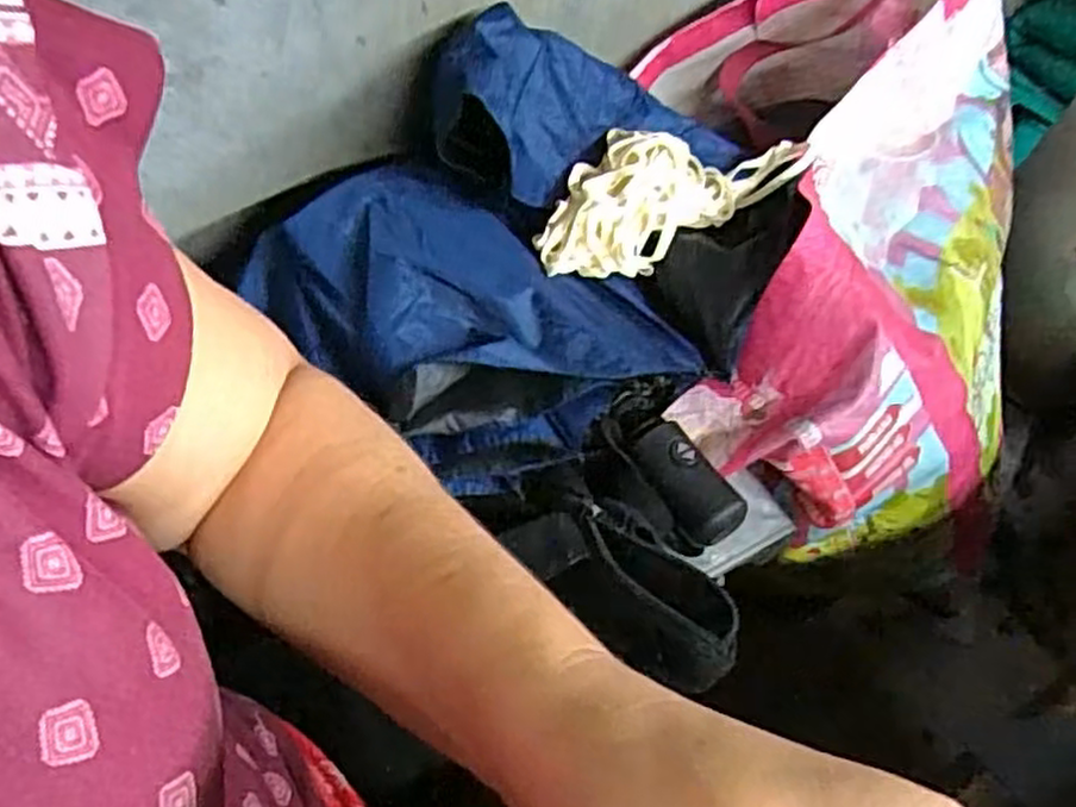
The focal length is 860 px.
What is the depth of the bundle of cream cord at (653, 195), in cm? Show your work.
Edge pixels: (541, 263), (805, 145)
True size ≈ 16.3 cm
Size in the image = √((805 − 541)² + (263 − 145)²) = 289 px
Distance = focal length × true size ÷ size in the image = 860 × 16.3 ÷ 289 = 48.5 cm
